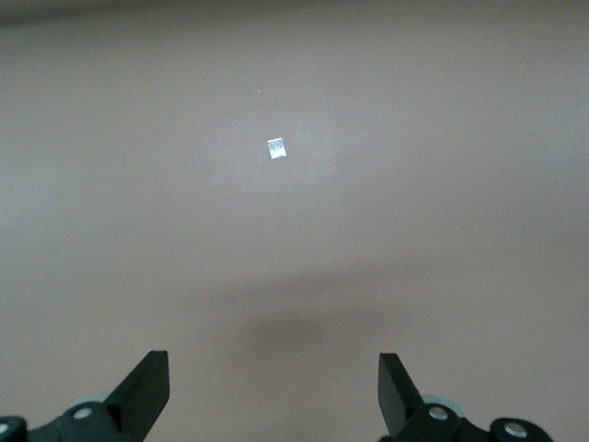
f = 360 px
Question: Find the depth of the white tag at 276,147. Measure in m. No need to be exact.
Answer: 0.57 m

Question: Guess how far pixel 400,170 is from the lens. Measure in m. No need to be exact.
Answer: 0.57 m

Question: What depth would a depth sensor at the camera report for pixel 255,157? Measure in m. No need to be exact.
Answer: 0.57 m

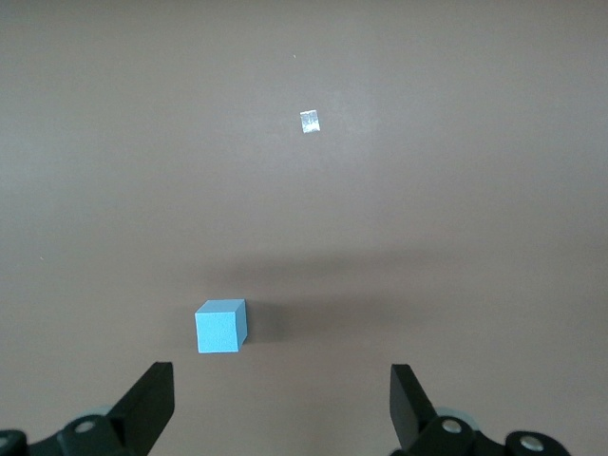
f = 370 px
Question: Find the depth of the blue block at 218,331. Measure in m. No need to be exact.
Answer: 0.52 m

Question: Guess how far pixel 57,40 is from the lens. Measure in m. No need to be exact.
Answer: 0.53 m

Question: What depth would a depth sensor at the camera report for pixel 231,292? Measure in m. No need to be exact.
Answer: 0.58 m

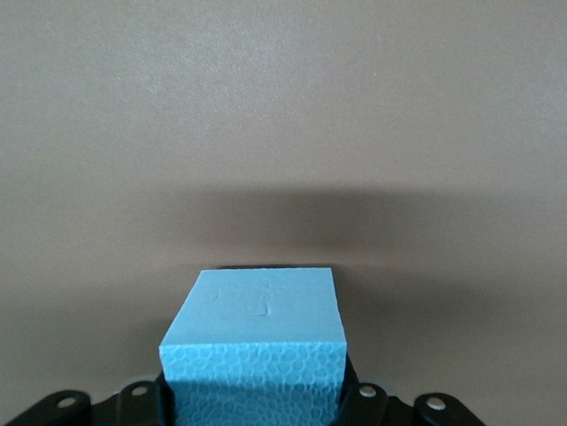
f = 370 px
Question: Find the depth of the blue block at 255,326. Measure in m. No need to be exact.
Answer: 0.12 m

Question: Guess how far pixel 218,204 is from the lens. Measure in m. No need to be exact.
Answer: 0.18 m

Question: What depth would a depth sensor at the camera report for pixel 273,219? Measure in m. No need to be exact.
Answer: 0.19 m

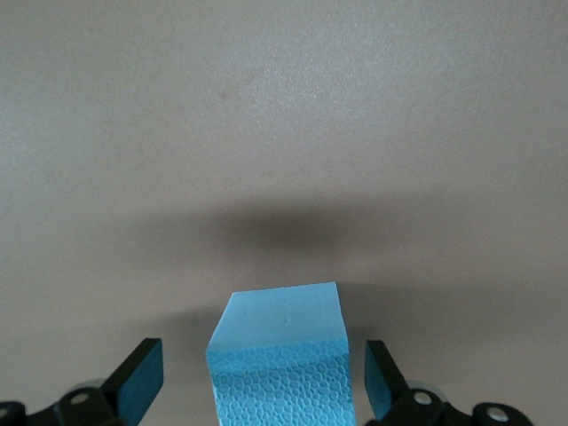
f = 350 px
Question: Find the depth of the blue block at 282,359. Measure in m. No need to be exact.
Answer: 0.13 m

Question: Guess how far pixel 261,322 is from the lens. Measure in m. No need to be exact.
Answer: 0.15 m

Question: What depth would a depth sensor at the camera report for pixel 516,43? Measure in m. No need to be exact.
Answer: 0.16 m

